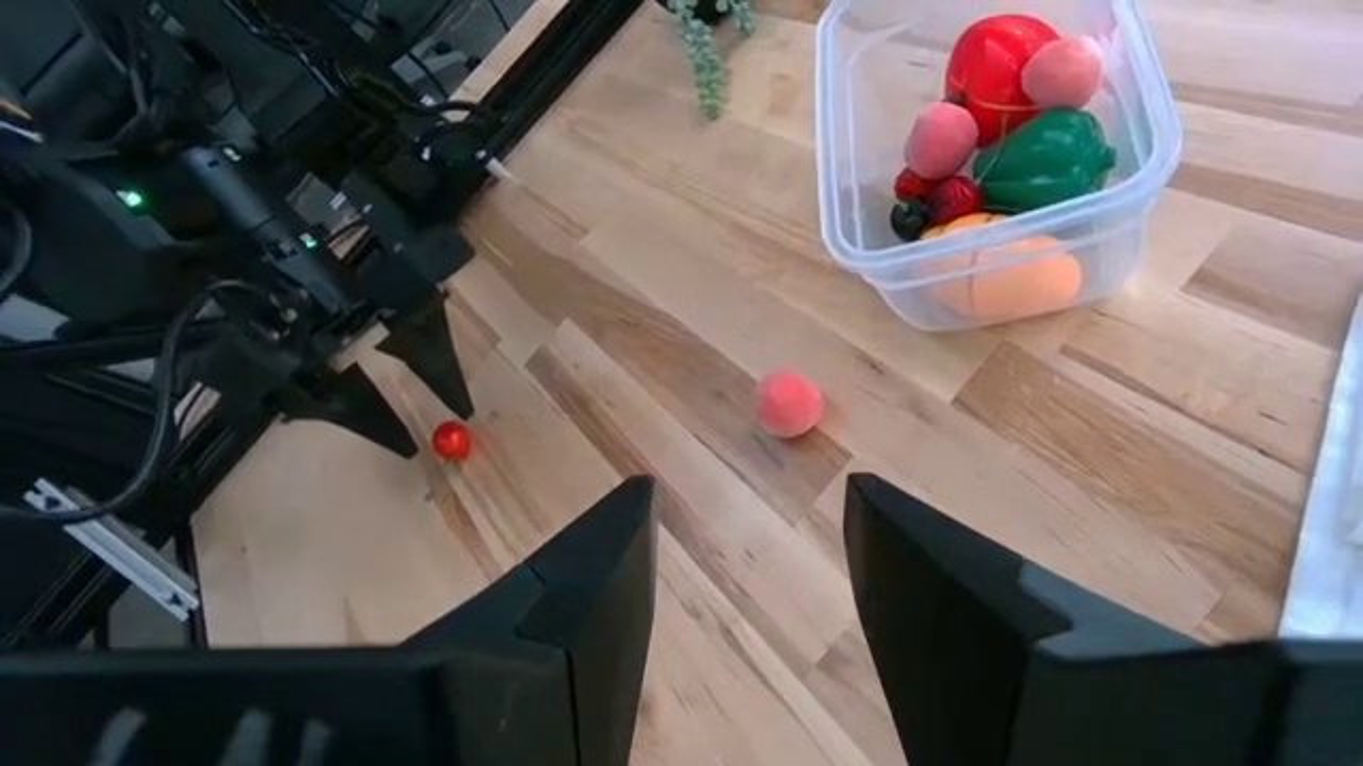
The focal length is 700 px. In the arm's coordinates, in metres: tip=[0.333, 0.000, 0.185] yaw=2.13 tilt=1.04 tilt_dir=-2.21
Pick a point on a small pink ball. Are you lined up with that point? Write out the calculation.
Small pink ball: pixel (789, 394)
Going straight down, the gripper lands at: (1011, 689)
Gap right in the picture ~ -0.064 m
Gap up in the picture ~ 0.131 m
Picture right, in the arm's axes = (cos(yaw), sin(yaw)) = (cos(2.13), sin(2.13)) = (-0.531, 0.848)
Picture up, in the arm's axes = (-sin(yaw), cos(yaw)) = (-0.848, -0.531)
Move = gap right * picture right + gap up * picture up = -0.064 * (-0.531, 0.848) + 0.131 * (-0.848, -0.531) = (-0.077, -0.124) m
Goal = tip + move = (0.333, 0.000) + (-0.077, -0.124) = (0.256, -0.124) m
Length of the move = sqrt((-0.077)**2 + (-0.124)**2) = 0.146 m
Lined up (within 0.02 m)? 0.146 >= 0.02, so no
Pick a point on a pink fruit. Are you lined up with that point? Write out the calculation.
Pink fruit: pixel (944, 135)
Going straight down, the gripper lands at: (1011, 689)
Gap right in the picture ~ 0.033 m (measured parallel to the ground, though from here the point appears left of the landing spot)
Gap up in the picture ~ 0.227 m
Picture right, in the arm's axes = (cos(yaw), sin(yaw)) = (cos(2.13), sin(2.13)) = (-0.531, 0.848)
Picture up, in the arm's axes = (-sin(yaw), cos(yaw)) = (-0.848, -0.531)
Move = gap right * picture right + gap up * picture up = 0.033 * (-0.531, 0.848) + 0.227 * (-0.848, -0.531) = (-0.210, -0.093) m
Goal = tip + move = (0.333, 0.000) + (-0.210, -0.093) = (0.123, -0.093) m
Length of the move = sqrt((-0.210)**2 + (-0.093)**2) = 0.230 m
Lined up (within 0.02 m)? 0.230 >= 0.02, so no
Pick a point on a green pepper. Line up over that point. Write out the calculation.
Green pepper: pixel (1048, 162)
Going straight down, the gripper lands at: (1011, 689)
Gap right in the picture ~ 0.069 m
Gap up in the picture ~ 0.191 m
Picture right, in the arm's axes = (cos(yaw), sin(yaw)) = (cos(2.13), sin(2.13)) = (-0.531, 0.848)
Picture up, in the arm's axes = (-sin(yaw), cos(yaw)) = (-0.848, -0.531)
Move = gap right * picture right + gap up * picture up = 0.069 * (-0.531, 0.848) + 0.191 * (-0.848, -0.531) = (-0.199, -0.043) m
Goal = tip + move = (0.333, 0.000) + (-0.199, -0.043) = (0.134, -0.043) m
Length of the move = sqrt((-0.199)**2 + (-0.043)**2) = 0.204 m
Lined up before moving (within 0.02 m)? 0.204 >= 0.02, so no
